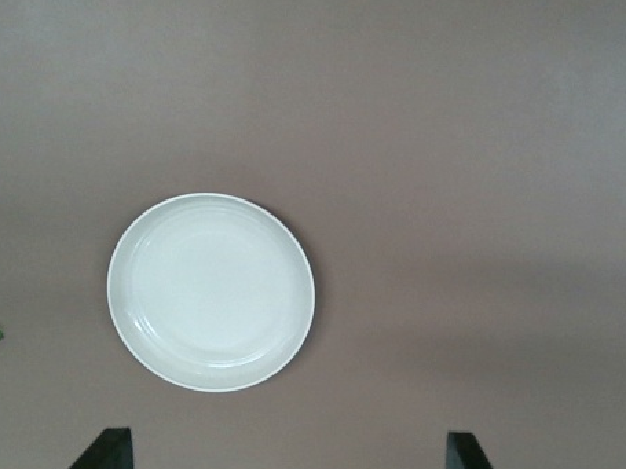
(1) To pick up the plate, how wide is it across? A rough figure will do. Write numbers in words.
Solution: Twenty centimetres.
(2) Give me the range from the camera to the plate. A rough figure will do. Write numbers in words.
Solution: Fifty-three centimetres.
